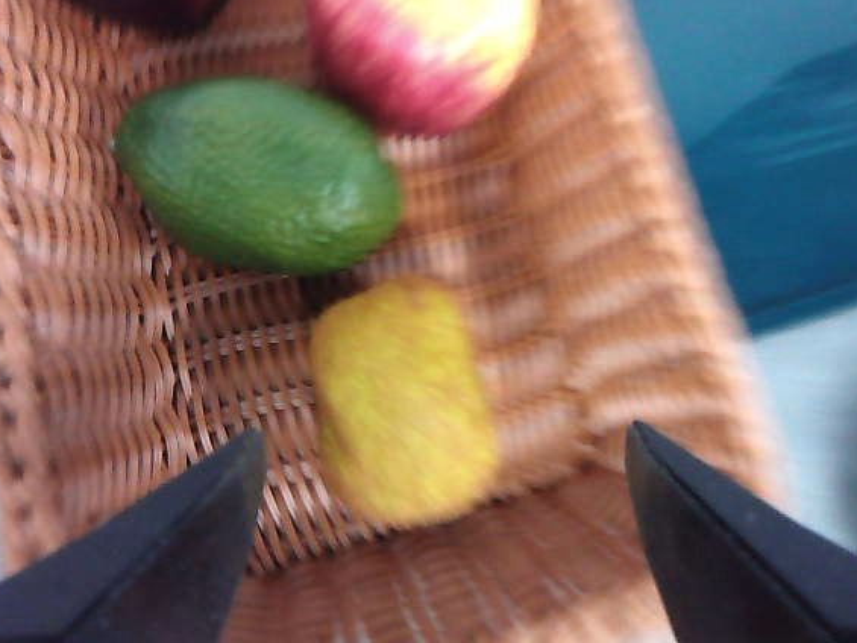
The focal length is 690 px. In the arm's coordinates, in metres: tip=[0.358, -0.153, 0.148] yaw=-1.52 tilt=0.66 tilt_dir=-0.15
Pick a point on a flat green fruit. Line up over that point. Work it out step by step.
Flat green fruit: at (257, 173)
Spot straight below the gripper: (416, 457)
Offset right in the picture ≈ -0.045 m
Offset up in the picture ≈ 0.075 m
Picture right, in the arm's axes = (cos(yaw), sin(yaw)) = (cos(-1.52), sin(-1.52)) = (0.051, -0.999)
Picture up, in the arm's axes = (-sin(yaw), cos(yaw)) = (0.999, 0.051)
Move = offset right · picture right + offset up · picture up = -0.045 · (0.051, -0.999) + 0.075 · (0.999, 0.051) = (0.073, 0.049) m
Target = tip + move = (0.358, -0.153) + (0.073, 0.049) = (0.431, -0.104) m
Length of the move = √(0.073² + 0.049²) = 0.088 m
Lined up before moving (within 0.02 m)? 0.088 ≥ 0.02, so no
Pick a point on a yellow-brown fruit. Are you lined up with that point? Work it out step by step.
Yellow-brown fruit: at (402, 401)
Spot straight below the gripper: (416, 457)
Offset right in the picture ≈ -0.004 m
Offset up in the picture ≈ 0.015 m
Picture right, in the arm's axes = (cos(yaw), sin(yaw)) = (cos(-1.52), sin(-1.52)) = (0.051, -0.999)
Picture up, in the arm's axes = (-sin(yaw), cos(yaw)) = (0.999, 0.051)
Move = offset right · picture right + offset up · picture up = -0.004 · (0.051, -0.999) + 0.015 · (0.999, 0.051) = (0.015, 0.005) m
Target = tip + move = (0.358, -0.153) + (0.015, 0.005) = (0.373, -0.148) m
Length of the move = √(0.015² + 0.005²) = 0.016 m
Lined up (within 0.02 m)? 0.016 < 0.02, so yes
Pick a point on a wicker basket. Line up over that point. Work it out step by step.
Wicker basket: at (560, 264)
Spot straight below the gripper: (416, 457)
Offset right in the picture ≈ 0.053 m
Offset up in the picture ≈ 0.066 m
Picture right, in the arm's axes = (cos(yaw), sin(yaw)) = (cos(-1.52), sin(-1.52)) = (0.051, -0.999)
Picture up, in the arm's axes = (-sin(yaw), cos(yaw)) = (0.999, 0.051)
Move = offset right · picture right + offset up · picture up = 0.053 · (0.051, -0.999) + 0.066 · (0.999, 0.051) = (0.069, -0.050) m
Target = tip + move = (0.358, -0.153) + (0.069, -0.050) = (0.427, -0.203) m
Length of the move = √(0.069² + (-0.050)²) = 0.085 m
Lined up before moving (within 0.02 m)? 0.085 ≥ 0.02, so no
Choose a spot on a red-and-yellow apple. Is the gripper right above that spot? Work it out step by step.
Red-and-yellow apple: at (423, 8)
Spot straight below the gripper: (416, 457)
Offset right in the picture ≈ -0.002 m
Offset up in the picture ≈ 0.120 m
Picture right, in the arm's axes = (cos(yaw), sin(yaw)) = (cos(-1.52), sin(-1.52)) = (0.051, -0.999)
Picture up, in the arm's axes = (-sin(yaw), cos(yaw)) = (0.999, 0.051)
Move = offset right · picture right + offset up · picture up = -0.002 · (0.051, -0.999) + 0.120 · (0.999, 0.051) = (0.120, 0.008) m
Target = tip + move = (0.358, -0.153) + (0.120, 0.008) = (0.478, -0.145) m
Length of the move = √(0.120² + 0.008²) = 0.120 m
Lined up (within 0.02 m)? 0.120 ≥ 0.02, so no
